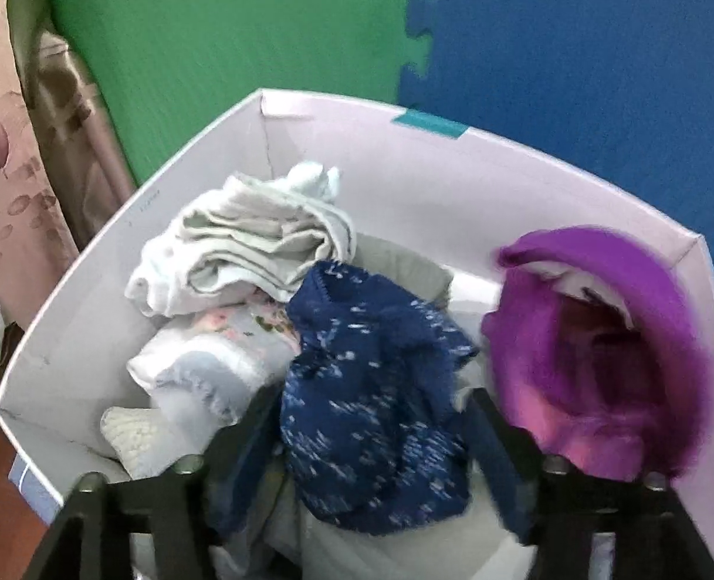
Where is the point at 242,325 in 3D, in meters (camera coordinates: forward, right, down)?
(0.126, -0.042, 0.013)

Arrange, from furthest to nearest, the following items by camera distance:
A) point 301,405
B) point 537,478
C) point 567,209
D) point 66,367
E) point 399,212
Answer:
point 399,212 > point 567,209 > point 66,367 > point 301,405 > point 537,478

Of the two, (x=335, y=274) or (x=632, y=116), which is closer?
(x=335, y=274)

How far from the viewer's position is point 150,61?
14.22 inches

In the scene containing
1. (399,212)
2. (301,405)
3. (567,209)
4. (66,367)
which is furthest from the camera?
(399,212)

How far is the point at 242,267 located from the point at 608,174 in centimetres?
31.3

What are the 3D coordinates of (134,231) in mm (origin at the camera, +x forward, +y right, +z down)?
(142, -103, -27)

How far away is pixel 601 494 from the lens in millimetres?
59

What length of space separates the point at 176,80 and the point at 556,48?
0.437m

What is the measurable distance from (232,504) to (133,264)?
0.127 meters

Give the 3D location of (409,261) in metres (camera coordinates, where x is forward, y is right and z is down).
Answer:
(0.179, 0.026, -0.014)

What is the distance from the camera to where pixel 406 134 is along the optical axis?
190mm

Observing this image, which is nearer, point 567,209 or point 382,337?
point 382,337

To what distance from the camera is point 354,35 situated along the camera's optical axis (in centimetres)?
26.9

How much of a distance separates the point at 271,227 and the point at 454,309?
156 millimetres

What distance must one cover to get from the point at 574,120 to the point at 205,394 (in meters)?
0.320

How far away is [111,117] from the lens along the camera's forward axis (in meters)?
0.457

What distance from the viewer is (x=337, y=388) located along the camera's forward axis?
98mm

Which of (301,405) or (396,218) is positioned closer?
(301,405)

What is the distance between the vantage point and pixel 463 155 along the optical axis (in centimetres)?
18.6

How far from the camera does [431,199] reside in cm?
21.8

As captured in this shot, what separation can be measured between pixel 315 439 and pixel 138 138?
0.583 metres

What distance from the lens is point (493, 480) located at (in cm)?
8.1
